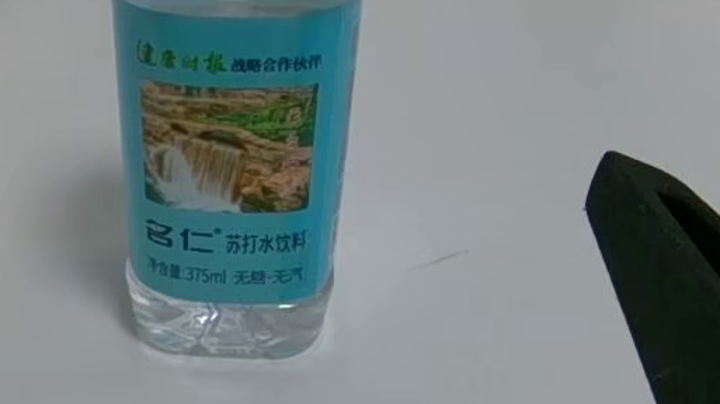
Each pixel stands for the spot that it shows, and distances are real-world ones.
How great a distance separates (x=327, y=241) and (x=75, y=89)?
174 mm

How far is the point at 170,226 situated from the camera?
0.751 ft

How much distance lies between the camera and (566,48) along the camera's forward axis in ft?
1.426

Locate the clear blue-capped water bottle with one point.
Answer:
[237,32]

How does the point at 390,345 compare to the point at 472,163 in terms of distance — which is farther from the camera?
the point at 472,163

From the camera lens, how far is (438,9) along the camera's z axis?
457 mm

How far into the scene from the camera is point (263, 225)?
0.754ft

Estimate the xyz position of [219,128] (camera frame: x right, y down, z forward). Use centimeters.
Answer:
(-3.3, -1.7, 21.3)

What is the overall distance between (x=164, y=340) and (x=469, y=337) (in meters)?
0.090

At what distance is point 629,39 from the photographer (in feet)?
1.466

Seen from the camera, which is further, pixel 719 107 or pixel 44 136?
pixel 719 107

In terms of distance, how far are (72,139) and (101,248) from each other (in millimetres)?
69

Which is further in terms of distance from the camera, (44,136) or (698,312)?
(44,136)

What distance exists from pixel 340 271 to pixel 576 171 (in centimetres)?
10.8

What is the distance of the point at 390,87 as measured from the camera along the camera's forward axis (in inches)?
15.52

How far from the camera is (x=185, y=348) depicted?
25.3 cm

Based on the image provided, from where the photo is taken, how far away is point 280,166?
221mm

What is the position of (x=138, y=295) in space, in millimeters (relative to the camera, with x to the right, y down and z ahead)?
(-62, 26, 249)
